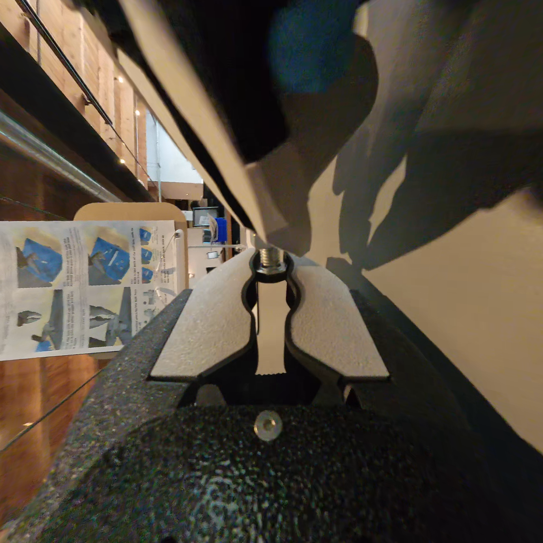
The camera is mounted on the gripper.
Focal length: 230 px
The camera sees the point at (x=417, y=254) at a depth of 0.08 meters.
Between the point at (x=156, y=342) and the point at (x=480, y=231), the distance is 0.10 meters.
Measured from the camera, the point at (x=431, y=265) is 0.08 meters away.
